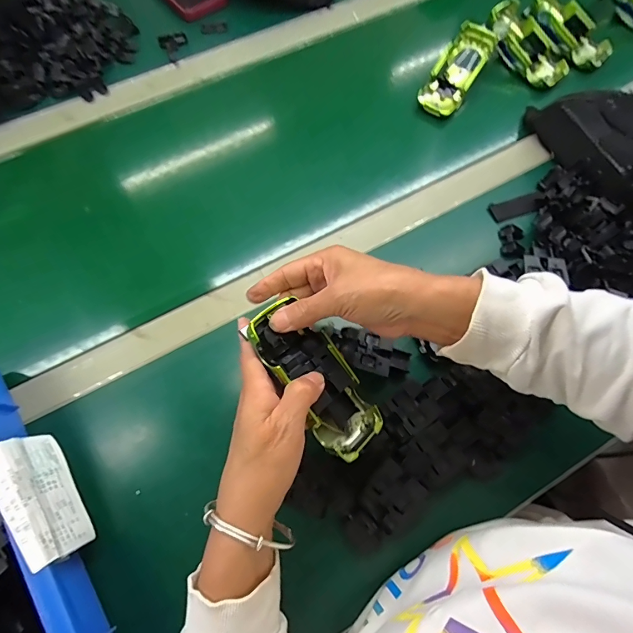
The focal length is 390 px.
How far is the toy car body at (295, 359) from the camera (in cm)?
31.0
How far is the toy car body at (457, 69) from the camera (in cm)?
53.3
